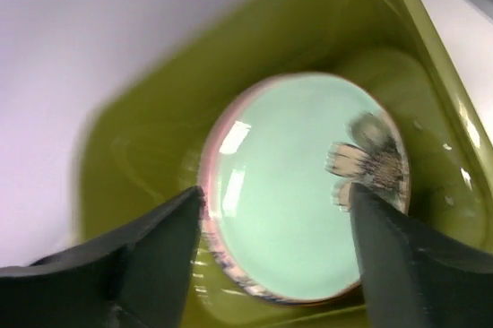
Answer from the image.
### can u tell if the plastic bin at <449, 145> is left or right of gripper
Reply in plain English.
The plastic bin at <449, 145>? right.

### Which side of the fingers is the mint green plate at <301, 234> on, and how far over, in cm? Reply in plain English.
It comes to 1.7 centimeters to the right.

### Along the gripper's pointing direction, how far is the fingertip plane from the mint green plate at <301, 234>, in cm? Reply in plain English.
6.0 centimeters from the fingertips.

